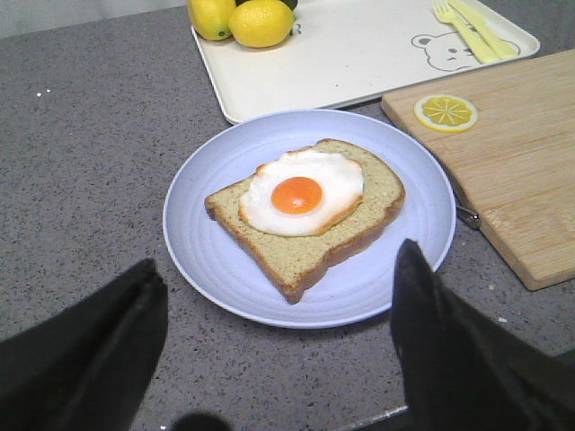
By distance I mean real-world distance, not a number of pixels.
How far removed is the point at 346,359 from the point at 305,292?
0.053m

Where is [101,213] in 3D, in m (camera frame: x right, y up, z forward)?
(-0.164, -0.016, 0.389)

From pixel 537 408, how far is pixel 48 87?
60.3 cm

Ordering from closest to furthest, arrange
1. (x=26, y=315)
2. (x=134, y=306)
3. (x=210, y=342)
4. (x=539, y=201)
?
(x=134, y=306), (x=210, y=342), (x=26, y=315), (x=539, y=201)

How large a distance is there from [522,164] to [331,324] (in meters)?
0.225

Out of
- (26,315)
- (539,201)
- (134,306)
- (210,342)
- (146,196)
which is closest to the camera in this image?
(134,306)

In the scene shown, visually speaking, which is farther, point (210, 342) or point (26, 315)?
point (26, 315)

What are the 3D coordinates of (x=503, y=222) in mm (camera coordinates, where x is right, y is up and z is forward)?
(162, -20, 334)

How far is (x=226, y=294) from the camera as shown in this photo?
1.012 ft

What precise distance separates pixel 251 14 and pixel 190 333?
1.272 ft

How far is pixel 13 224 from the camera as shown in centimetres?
38.7

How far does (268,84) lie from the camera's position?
511 millimetres

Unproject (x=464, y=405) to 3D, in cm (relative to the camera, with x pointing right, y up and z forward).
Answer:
(3.2, -3.8, 8.0)

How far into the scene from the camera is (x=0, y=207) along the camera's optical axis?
40.2cm

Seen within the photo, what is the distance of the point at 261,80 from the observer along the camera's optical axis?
51.8 centimetres

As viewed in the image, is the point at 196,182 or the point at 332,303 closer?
the point at 332,303

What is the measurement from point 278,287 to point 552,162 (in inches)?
10.09

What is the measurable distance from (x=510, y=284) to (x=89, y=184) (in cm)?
36.7

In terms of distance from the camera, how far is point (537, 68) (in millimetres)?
471

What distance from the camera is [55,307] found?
32.7cm

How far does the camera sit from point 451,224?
32.0cm

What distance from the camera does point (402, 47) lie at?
21.60 inches
